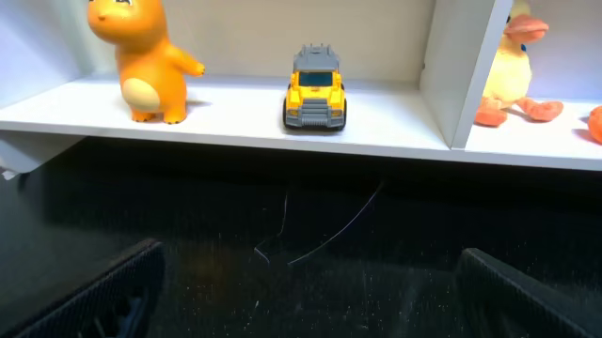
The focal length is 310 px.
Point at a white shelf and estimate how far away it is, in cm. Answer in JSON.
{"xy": [235, 131], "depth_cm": 31.3}
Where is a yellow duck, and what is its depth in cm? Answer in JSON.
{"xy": [513, 69], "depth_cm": 31.6}
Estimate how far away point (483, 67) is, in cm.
24.1
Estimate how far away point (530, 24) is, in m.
0.292
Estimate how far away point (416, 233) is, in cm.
31.4
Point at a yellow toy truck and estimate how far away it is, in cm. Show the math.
Location: (315, 89)
Endpoints: (289, 84), (344, 88)
Size in pixels = sqrt((344 - 289)^2 + (88 - 84)^2) = 55 px
Actual size ≈ 5.2 cm
Depth = focal length * actual size / size in pixels = 310 * 5.2 / 55 = 29.3 cm
